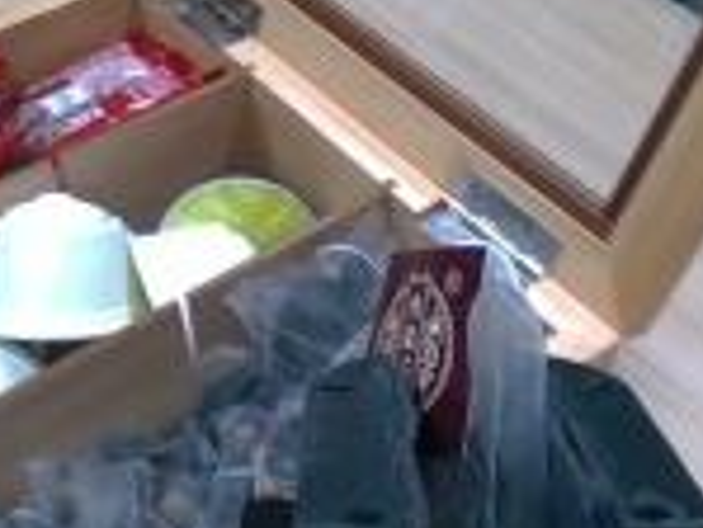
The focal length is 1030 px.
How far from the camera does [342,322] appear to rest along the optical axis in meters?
0.272

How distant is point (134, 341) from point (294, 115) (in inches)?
3.70

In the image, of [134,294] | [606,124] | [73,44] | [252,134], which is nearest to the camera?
[606,124]

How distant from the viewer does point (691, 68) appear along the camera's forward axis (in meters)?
0.239

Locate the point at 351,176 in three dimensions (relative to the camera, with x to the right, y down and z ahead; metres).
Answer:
(0.000, -0.025, 0.305)

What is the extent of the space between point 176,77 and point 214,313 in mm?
113

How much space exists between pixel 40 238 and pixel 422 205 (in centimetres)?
10.4

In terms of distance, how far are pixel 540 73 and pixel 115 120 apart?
0.136 metres

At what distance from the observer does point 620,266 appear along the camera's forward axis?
0.258 m

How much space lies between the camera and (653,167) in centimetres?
24.9

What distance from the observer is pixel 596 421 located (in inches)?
3.57

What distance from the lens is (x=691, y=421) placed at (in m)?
0.328

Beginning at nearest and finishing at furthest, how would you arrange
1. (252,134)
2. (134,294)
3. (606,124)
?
(606,124) → (134,294) → (252,134)

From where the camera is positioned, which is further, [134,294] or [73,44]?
[73,44]

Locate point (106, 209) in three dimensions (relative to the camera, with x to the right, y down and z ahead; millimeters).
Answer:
(-75, -16, 321)

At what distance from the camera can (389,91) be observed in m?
0.305

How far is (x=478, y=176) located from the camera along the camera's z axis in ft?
0.937

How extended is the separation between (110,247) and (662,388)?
7.21 inches

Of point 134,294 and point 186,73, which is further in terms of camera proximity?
point 186,73

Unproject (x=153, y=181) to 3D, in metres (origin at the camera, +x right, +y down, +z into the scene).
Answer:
(-0.062, -0.025, 0.327)

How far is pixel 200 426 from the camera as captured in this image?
0.280 meters

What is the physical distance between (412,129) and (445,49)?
26 millimetres
